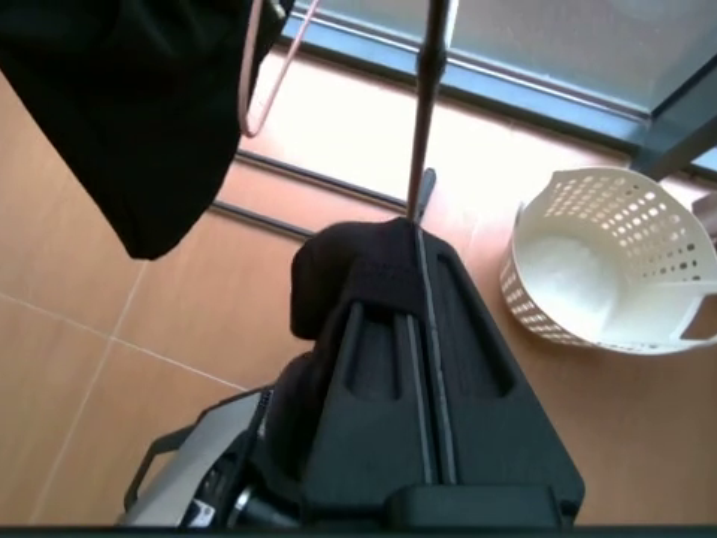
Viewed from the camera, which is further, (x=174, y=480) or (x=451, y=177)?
(x=451, y=177)

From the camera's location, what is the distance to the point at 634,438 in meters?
1.191

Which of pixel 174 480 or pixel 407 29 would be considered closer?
pixel 174 480

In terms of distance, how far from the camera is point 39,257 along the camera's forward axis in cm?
138.2

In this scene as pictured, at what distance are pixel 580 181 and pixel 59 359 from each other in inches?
54.95

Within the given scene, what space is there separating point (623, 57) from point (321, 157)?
0.796 metres

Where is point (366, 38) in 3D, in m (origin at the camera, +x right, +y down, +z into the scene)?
(0.024, -0.659, 1.373)

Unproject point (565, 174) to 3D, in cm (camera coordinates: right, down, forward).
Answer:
(41.9, -19.2, 96.1)

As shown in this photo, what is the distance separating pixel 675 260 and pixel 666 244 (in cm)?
4.1

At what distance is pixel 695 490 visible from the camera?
1.154 metres

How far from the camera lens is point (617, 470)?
3.861 feet

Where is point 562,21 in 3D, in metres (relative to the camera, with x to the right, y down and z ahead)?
(0.470, -0.569, 1.088)

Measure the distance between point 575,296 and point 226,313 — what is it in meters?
0.929

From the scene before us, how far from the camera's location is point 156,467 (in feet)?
3.858

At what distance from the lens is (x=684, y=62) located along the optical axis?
3.456 ft

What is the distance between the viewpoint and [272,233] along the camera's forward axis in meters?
1.341

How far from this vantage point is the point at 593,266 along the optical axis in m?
1.248

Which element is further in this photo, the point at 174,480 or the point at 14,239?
the point at 14,239

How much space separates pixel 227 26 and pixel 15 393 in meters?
1.256

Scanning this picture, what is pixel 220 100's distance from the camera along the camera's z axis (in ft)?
1.888

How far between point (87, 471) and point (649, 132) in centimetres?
171.9
